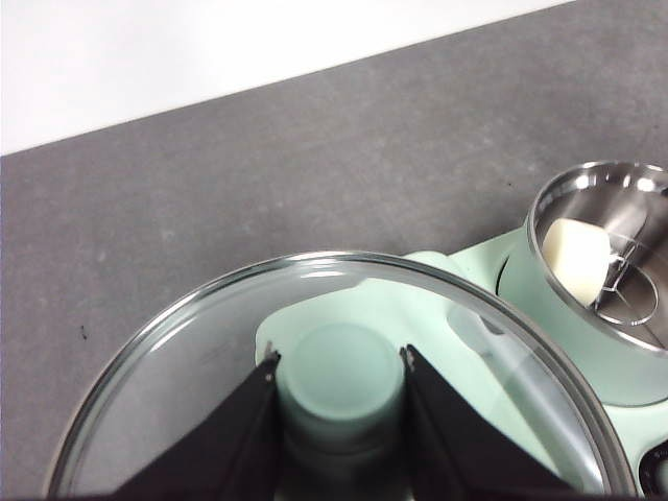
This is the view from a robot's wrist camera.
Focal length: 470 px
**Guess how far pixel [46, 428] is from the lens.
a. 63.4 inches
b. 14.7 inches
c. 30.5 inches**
b.

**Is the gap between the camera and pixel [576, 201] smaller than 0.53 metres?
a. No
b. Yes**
b.

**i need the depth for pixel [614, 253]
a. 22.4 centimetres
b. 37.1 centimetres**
b.

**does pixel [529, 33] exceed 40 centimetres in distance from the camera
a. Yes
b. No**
a.

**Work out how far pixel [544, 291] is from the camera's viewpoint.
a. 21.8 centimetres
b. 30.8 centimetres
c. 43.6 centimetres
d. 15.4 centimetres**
b.

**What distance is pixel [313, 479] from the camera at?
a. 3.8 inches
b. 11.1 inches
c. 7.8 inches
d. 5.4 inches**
a.

